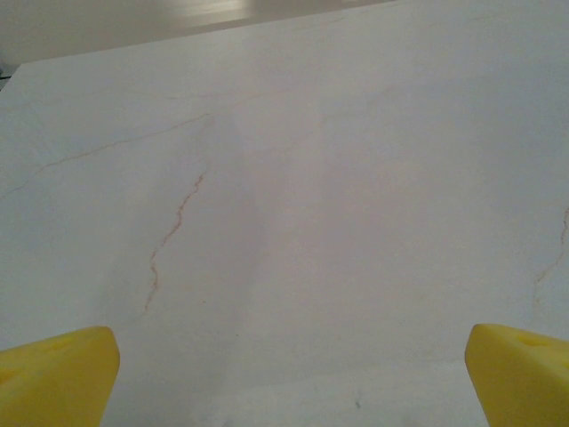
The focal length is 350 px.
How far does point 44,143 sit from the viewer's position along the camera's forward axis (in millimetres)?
276

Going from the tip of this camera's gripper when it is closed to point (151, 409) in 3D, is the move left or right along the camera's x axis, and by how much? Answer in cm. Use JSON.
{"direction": "left", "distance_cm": 5.7}

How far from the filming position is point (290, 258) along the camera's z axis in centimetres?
18.2

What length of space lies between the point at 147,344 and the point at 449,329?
136 mm

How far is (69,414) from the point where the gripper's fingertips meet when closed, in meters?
0.053

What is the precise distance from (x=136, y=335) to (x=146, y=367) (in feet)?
0.056

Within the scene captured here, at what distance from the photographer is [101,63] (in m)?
0.357

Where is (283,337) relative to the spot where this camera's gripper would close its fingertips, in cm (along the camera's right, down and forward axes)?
(-0.2, 2.1, 6.3)

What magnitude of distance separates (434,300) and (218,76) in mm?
255

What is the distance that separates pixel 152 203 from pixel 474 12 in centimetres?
34.5

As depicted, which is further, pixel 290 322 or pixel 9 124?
pixel 9 124

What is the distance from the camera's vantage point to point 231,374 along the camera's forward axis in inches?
5.86

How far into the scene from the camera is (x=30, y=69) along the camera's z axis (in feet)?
1.204

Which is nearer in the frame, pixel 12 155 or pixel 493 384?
pixel 493 384

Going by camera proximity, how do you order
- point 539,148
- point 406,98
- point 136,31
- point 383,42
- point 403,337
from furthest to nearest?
1. point 136,31
2. point 383,42
3. point 406,98
4. point 539,148
5. point 403,337

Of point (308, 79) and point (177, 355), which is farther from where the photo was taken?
point (308, 79)

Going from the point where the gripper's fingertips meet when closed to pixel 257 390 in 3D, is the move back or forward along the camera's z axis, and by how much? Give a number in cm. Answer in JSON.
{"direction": "forward", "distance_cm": 5.0}

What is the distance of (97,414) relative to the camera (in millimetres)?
86

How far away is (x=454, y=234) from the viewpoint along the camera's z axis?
7.09 inches

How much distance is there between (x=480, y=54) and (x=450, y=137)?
11.4cm

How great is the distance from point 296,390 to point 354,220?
0.092 meters

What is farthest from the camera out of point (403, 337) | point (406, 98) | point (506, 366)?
point (406, 98)

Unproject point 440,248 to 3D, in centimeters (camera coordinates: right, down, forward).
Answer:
(7.9, 1.8, 17.6)

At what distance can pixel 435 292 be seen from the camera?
6.36 inches

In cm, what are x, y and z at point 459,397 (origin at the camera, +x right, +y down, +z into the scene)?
(6.7, 7.1, 13.4)

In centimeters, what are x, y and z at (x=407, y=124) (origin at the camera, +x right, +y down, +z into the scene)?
(8.4, -6.0, 23.9)

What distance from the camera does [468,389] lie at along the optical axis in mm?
135
